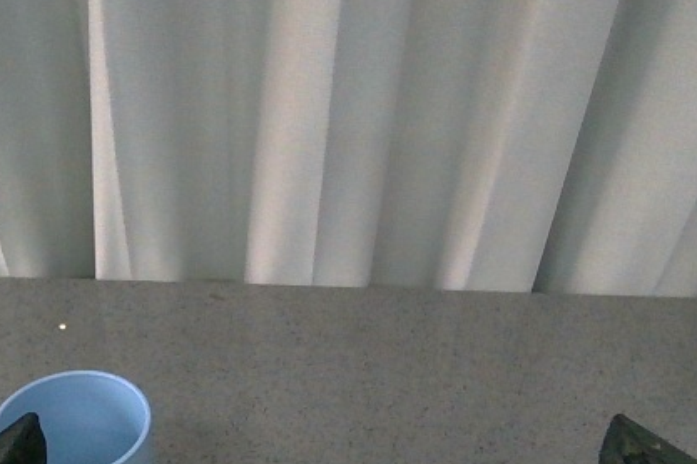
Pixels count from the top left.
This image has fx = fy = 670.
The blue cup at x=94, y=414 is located 0.291 m from the end effector's fingertips.
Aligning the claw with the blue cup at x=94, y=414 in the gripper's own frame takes 0.098 m left and 0.173 m down.
